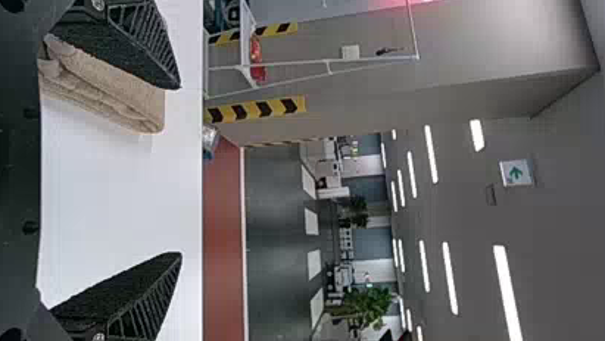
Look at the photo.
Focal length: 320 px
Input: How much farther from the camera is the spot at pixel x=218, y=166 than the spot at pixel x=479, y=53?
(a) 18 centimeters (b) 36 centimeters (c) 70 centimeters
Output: (c) 70 centimeters
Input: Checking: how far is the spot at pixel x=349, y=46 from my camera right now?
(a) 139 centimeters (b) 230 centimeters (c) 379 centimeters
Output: (b) 230 centimeters
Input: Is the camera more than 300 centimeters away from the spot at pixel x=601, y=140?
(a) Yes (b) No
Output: (b) No
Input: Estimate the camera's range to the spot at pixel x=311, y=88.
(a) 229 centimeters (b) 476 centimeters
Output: (a) 229 centimeters
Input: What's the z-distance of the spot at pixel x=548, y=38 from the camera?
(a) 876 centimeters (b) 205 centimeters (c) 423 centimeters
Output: (b) 205 centimeters
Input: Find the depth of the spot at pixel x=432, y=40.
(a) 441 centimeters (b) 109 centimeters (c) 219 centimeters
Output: (c) 219 centimeters
